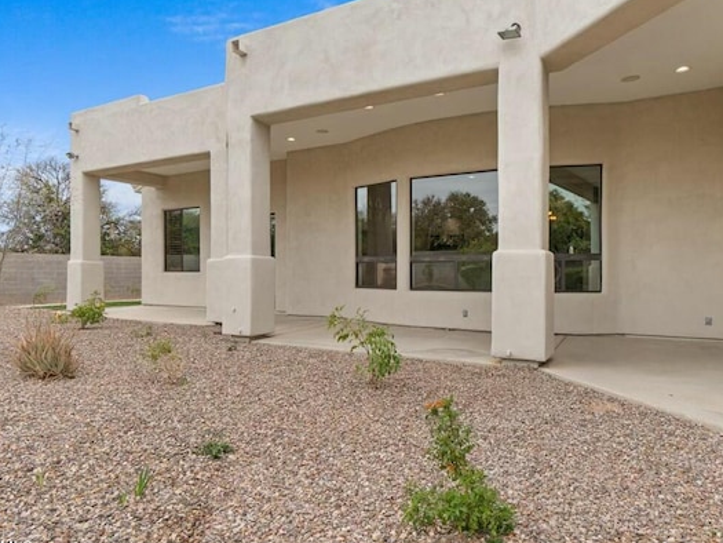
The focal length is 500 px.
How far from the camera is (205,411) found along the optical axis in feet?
14.4

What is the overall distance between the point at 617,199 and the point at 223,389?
22.9 feet

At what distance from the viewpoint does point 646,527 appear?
94.9 inches

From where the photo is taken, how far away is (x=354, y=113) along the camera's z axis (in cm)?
896

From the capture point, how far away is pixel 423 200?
9.68m

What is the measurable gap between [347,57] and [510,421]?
18.3ft

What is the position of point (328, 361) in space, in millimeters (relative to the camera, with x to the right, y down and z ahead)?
(-431, 1184, 6530)

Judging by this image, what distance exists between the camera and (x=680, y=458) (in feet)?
10.6

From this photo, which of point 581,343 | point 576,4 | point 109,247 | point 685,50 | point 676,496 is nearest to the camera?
point 676,496

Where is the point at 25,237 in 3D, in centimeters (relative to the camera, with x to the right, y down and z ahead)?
(-499, -50, 754)

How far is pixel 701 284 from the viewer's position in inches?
303

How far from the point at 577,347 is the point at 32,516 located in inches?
268

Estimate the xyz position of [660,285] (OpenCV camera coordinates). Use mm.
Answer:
(4857, 237, 7985)

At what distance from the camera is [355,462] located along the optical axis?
328 cm

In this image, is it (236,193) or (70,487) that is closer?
(70,487)

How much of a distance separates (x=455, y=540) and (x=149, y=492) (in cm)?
176

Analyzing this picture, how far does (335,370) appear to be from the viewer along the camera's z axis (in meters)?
6.03

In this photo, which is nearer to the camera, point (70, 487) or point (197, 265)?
point (70, 487)

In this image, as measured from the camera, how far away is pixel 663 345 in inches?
292

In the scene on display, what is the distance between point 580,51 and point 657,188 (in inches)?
138

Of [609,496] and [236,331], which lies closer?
[609,496]

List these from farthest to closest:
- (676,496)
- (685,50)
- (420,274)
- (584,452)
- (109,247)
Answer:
(109,247)
(420,274)
(685,50)
(584,452)
(676,496)

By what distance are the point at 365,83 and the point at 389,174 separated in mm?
3126
